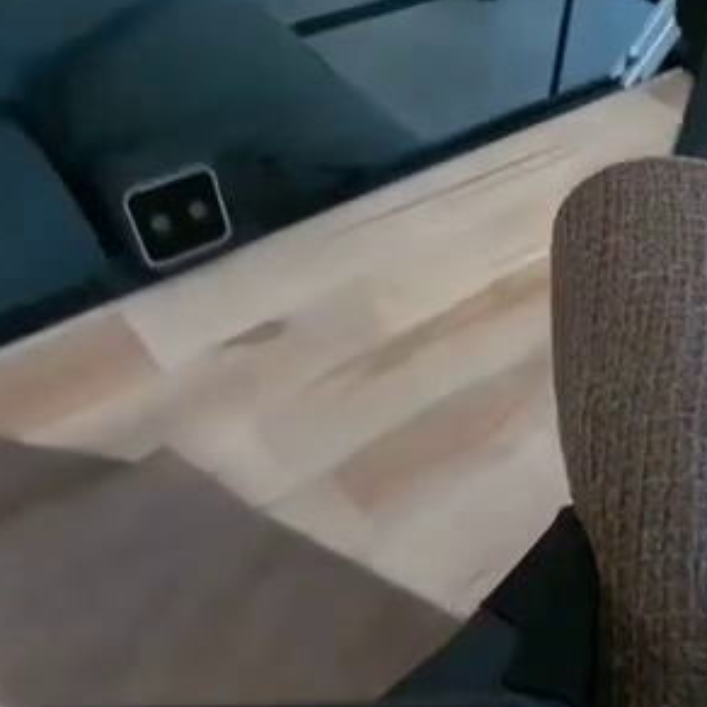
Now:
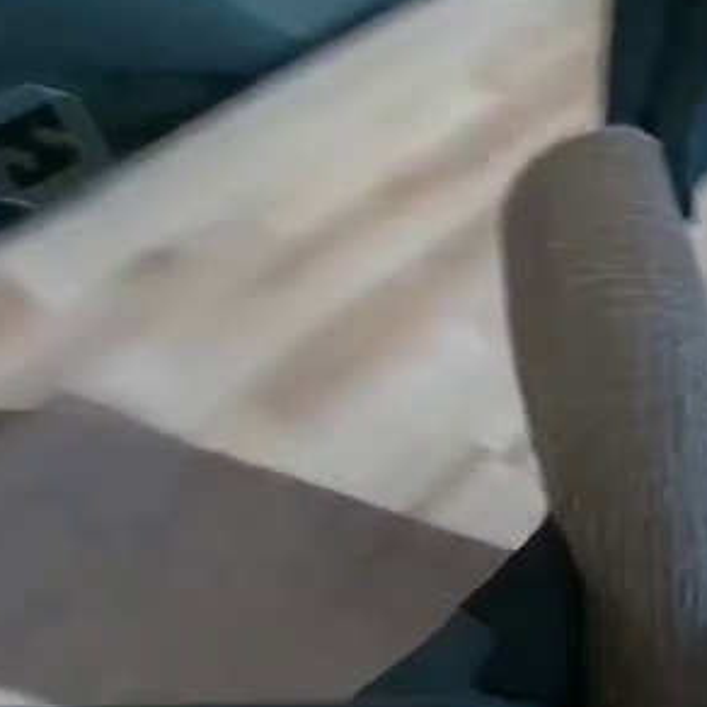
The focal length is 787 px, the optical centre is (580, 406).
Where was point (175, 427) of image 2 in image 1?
[260, 497]
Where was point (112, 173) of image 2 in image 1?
[244, 246]
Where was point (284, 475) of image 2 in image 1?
[356, 562]
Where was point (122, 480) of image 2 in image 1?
[202, 543]
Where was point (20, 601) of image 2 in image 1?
[88, 649]
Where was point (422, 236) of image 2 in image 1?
[518, 344]
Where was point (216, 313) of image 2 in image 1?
[315, 392]
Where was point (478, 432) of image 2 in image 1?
hidden
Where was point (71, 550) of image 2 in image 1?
[144, 606]
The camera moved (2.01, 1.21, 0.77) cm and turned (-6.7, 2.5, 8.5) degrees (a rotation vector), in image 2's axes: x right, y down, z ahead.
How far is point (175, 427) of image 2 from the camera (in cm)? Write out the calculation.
Same point in image 1: (260, 497)
Lens distortion: small
Without the rotation = (260, 497) rotated by (6.7, -2.5, -8.5) degrees = (233, 455)
Parallax in x = 233 - 175 = 58 px
Pixels from centre = 233 - 580 = -347 px
Depth = (focal length × move right - pixels from centre × move ahead) / parallax = (787 × 2.01 - (-347) × 0.77) / 58 = (1581.87 - (-267.19)) / 58 = 1849.06 / 58 = 31.9 cm
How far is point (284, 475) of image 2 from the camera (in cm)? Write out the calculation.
Same point in image 1: (356, 562)
Lens distortion: small
Without the rotation = (356, 562) rotated by (6.7, -2.5, -8.5) degrees = (342, 503)
Parallax in x = 342 - 284 = 58 px
Pixels from centre = 342 - 580 = -238 px
Depth = (focal length × move right - pixels from centre × move ahead) / parallax = (787 × 2.01 - (-238) × 0.77) / 58 = (1581.87 - (-183.26)) / 58 = 1765.13 / 58 = 30.4 cm
